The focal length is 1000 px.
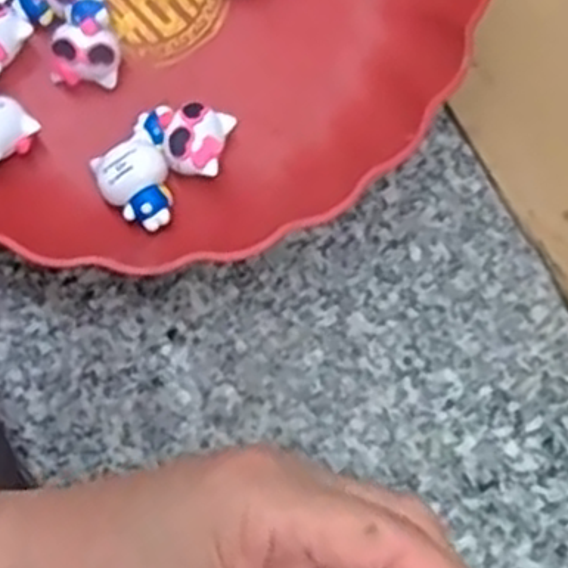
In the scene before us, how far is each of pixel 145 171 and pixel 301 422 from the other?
105 mm

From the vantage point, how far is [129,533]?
0.893ft

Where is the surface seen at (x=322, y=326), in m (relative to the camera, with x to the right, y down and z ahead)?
(0.013, 0.015, 0.371)

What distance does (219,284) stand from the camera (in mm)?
370

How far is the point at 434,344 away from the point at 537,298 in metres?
0.04

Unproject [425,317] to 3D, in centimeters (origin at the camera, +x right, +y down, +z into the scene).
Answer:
(5.1, 1.2, 37.5)

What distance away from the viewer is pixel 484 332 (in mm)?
376

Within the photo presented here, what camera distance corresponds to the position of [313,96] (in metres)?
0.38

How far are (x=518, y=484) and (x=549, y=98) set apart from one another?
14.4cm

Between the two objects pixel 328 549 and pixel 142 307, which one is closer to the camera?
pixel 328 549

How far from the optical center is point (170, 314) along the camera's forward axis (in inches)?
14.41

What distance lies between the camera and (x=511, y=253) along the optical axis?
1.259 ft

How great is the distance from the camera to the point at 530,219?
0.38 m

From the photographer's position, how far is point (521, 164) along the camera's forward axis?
384 millimetres

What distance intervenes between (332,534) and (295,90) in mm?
177

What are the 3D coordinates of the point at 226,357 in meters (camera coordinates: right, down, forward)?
(-0.021, 0.026, 0.366)

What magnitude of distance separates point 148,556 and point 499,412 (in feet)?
0.51

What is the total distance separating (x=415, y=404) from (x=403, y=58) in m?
0.12

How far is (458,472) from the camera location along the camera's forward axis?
36.6 cm
